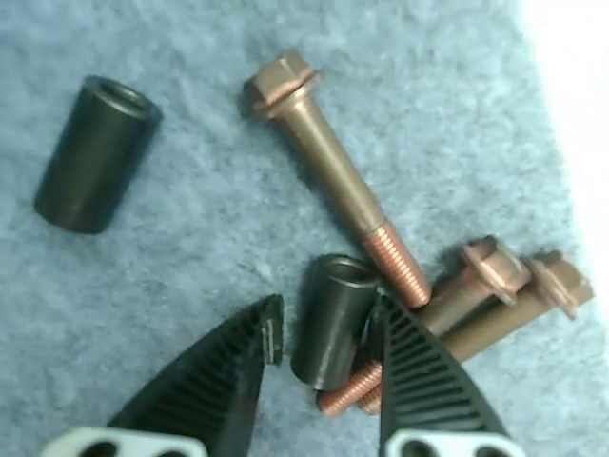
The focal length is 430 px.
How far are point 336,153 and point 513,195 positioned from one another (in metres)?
0.052

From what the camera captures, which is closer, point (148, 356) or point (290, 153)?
point (290, 153)

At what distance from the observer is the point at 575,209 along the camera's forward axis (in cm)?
11.8

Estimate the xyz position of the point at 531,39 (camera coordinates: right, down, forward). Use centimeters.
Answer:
(5.2, -4.5, 10.3)

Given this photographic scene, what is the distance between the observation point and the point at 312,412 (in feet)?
0.460

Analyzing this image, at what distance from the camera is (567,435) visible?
147 millimetres

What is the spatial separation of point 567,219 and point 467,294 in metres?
0.036

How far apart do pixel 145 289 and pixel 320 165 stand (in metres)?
0.063

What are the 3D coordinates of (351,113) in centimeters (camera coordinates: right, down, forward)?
(0.9, -2.9, 10.8)

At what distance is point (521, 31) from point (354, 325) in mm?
83

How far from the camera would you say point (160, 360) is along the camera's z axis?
13.2cm

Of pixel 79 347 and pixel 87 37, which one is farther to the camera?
pixel 79 347

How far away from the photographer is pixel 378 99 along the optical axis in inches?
4.21

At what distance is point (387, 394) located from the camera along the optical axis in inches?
3.44

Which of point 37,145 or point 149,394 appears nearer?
point 149,394

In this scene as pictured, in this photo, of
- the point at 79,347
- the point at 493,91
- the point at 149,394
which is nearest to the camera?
the point at 149,394

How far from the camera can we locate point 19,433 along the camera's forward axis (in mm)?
140

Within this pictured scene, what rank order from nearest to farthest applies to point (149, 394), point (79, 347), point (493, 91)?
1. point (149, 394)
2. point (493, 91)
3. point (79, 347)

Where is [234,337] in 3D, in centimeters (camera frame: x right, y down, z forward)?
(-2.0, 2.6, 10.5)

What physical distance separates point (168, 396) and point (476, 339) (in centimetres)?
8.2

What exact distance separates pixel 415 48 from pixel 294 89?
0.034m

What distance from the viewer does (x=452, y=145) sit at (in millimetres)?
111

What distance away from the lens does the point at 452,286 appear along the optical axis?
116 mm
